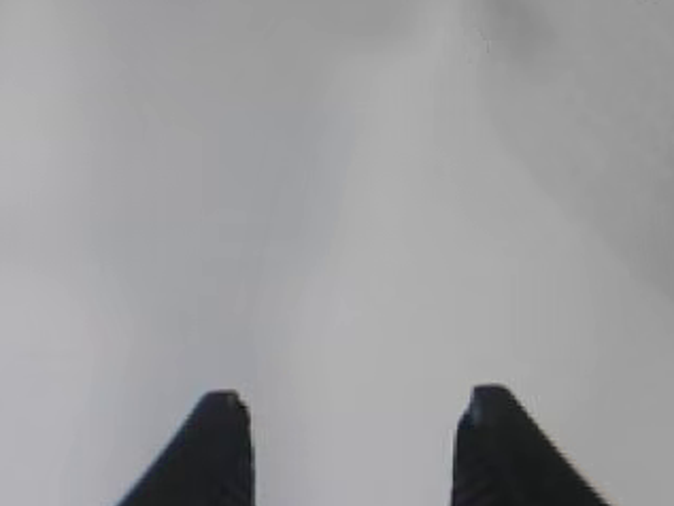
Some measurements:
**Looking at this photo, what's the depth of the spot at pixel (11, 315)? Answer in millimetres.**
The spot at pixel (11, 315) sits about 295 mm away.

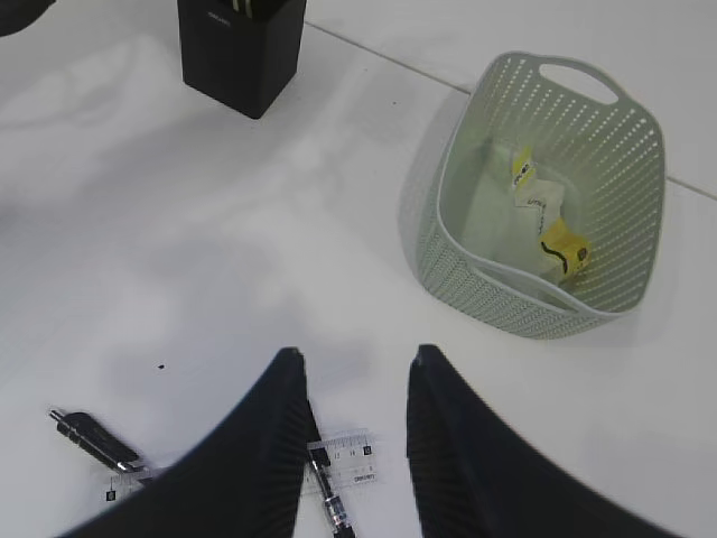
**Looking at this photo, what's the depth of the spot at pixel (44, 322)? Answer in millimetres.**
The spot at pixel (44, 322) sits about 357 mm away.

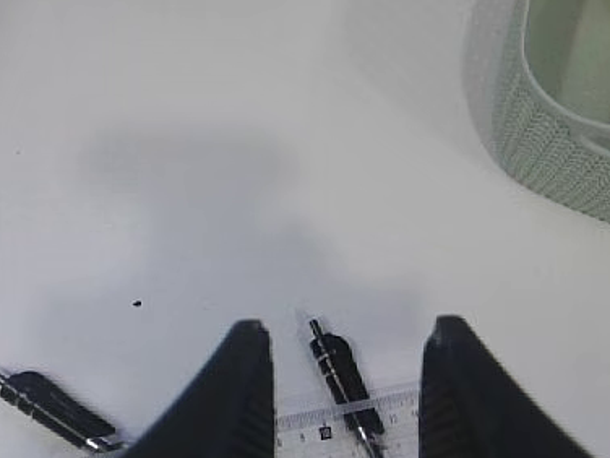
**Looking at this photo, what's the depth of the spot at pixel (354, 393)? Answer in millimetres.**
The spot at pixel (354, 393) sits about 354 mm away.

